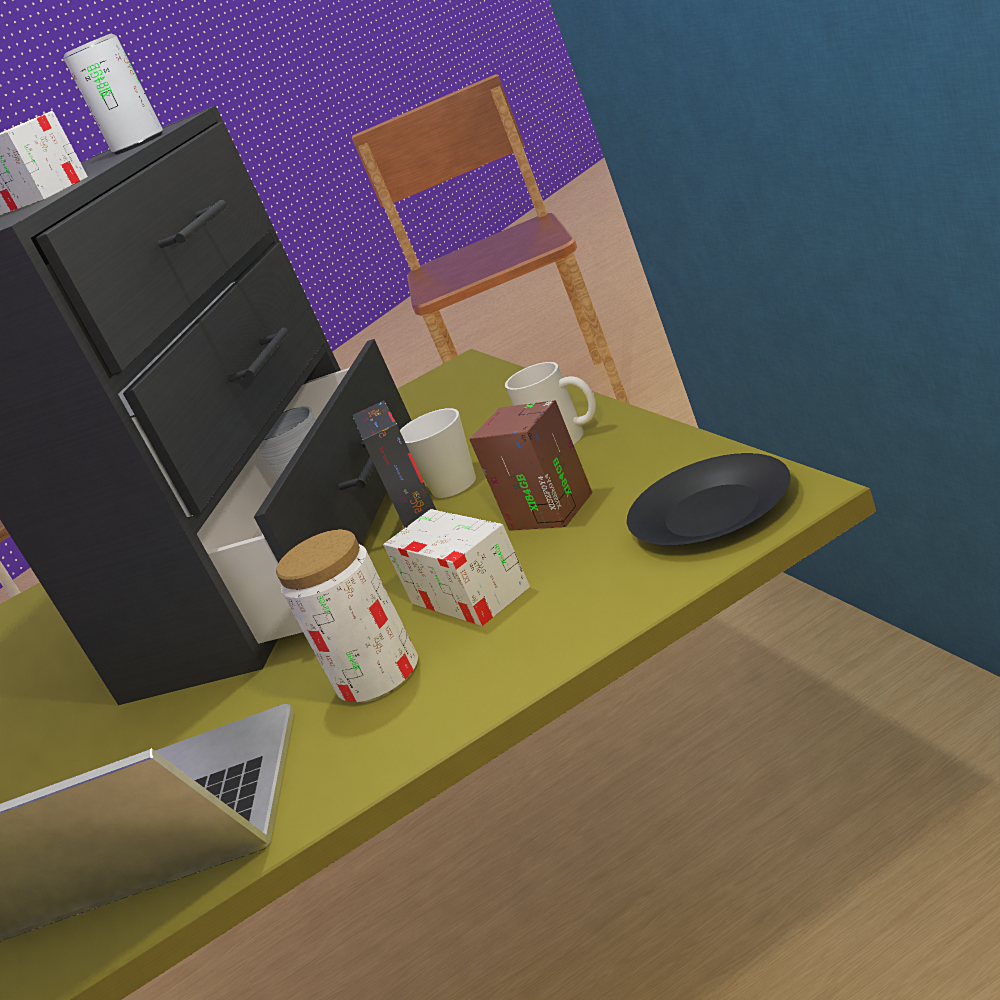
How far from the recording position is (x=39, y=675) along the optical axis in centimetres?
153.5

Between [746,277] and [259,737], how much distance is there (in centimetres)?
107.0

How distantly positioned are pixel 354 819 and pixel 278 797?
97 millimetres

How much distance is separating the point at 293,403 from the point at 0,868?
2.885 feet

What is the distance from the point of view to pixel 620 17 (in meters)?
1.799

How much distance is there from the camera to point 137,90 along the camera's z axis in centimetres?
143.4

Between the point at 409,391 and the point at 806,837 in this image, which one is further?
the point at 409,391

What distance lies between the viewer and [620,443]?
148.1 centimetres

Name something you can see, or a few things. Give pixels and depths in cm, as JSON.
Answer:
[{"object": "cup", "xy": [440, 452], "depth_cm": 150.1}, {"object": "jar", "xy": [347, 616], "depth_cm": 113.7}]

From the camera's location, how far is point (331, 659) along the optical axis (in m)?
1.160

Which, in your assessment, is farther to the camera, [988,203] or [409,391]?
[409,391]

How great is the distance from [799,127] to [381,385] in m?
0.634

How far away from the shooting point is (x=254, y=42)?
4.509 m

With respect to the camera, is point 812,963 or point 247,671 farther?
point 812,963

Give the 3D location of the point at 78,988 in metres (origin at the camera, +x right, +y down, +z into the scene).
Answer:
(-0.333, 0.386, 0.973)

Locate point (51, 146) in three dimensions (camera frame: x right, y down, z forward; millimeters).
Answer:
(-463, -365, 1272)

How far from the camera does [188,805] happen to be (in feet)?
3.135

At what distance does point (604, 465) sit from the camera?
1.444 metres
